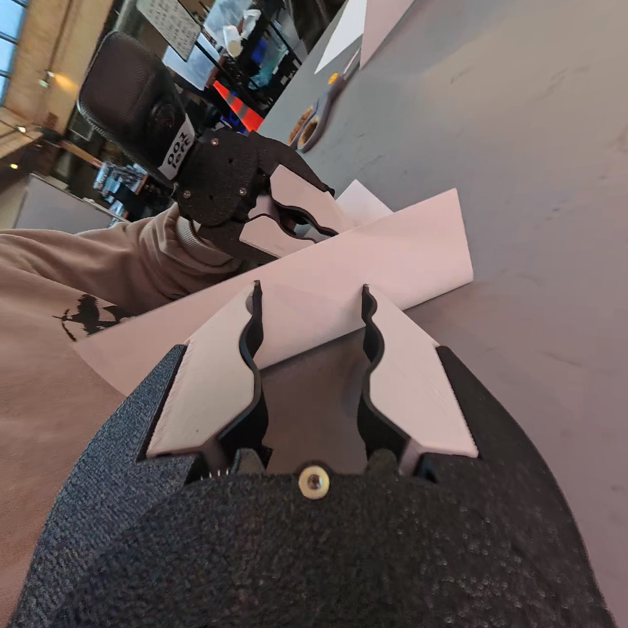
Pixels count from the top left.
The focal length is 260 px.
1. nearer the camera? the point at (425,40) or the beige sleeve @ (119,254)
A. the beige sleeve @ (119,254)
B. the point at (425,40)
B
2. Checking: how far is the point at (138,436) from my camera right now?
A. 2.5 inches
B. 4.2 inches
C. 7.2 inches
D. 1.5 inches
A
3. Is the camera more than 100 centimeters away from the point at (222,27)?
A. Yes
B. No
A
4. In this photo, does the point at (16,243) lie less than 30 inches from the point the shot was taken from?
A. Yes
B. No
A
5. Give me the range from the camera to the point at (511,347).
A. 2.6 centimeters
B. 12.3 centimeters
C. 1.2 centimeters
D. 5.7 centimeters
B
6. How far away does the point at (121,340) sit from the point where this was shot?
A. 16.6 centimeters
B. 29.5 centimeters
A
